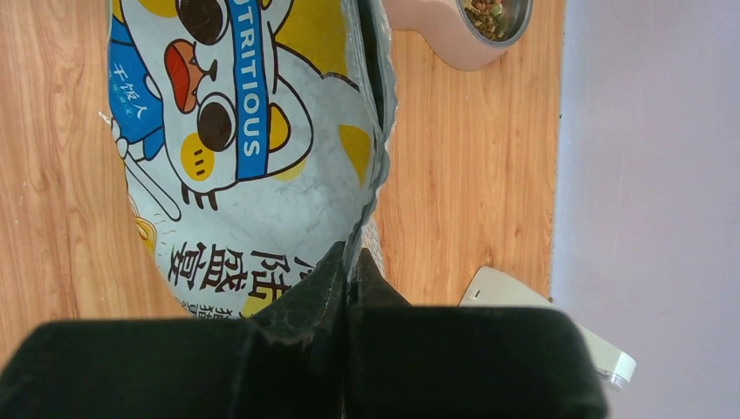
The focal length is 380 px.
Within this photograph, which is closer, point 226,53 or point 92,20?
point 226,53

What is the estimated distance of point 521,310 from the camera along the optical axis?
34 mm

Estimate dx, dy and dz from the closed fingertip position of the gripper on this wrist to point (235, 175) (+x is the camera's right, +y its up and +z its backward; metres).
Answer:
(-0.054, 0.033, -0.020)

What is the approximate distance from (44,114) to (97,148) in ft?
0.130

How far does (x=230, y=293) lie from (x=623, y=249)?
0.590 meters

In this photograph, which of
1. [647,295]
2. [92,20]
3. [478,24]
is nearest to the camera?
[92,20]

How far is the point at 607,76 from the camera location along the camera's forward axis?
21.75 inches

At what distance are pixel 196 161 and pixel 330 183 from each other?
0.243 feet

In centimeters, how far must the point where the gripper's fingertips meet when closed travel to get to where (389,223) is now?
30.4

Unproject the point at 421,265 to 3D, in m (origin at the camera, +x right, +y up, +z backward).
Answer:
(0.072, -0.076, -0.486)

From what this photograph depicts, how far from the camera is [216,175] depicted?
0.572 ft

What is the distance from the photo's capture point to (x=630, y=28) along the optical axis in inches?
20.56

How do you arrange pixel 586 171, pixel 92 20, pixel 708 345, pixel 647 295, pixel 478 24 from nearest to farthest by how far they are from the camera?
pixel 92 20 < pixel 478 24 < pixel 708 345 < pixel 647 295 < pixel 586 171

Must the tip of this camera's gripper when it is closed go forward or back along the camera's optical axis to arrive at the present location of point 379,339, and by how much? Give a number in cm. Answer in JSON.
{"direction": "back", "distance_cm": 11.7}

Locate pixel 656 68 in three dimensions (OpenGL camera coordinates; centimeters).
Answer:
(39.3, 18.8, -50.0)

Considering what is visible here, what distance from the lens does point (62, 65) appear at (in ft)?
0.921

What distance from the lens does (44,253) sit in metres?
0.288

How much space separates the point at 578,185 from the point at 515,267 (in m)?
0.172

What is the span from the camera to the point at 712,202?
465 millimetres

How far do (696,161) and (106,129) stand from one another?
2.151 feet

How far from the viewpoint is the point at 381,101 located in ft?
0.353

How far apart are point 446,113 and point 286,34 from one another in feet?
1.184

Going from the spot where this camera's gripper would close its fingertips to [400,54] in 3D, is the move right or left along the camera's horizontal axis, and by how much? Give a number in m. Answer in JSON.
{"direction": "right", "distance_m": 0.045}

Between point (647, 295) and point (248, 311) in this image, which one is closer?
point (248, 311)

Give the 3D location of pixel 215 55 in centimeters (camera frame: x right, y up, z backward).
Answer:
(-6.6, 6.7, -16.4)

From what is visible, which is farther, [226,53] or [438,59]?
[438,59]

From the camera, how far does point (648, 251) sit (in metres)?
0.529
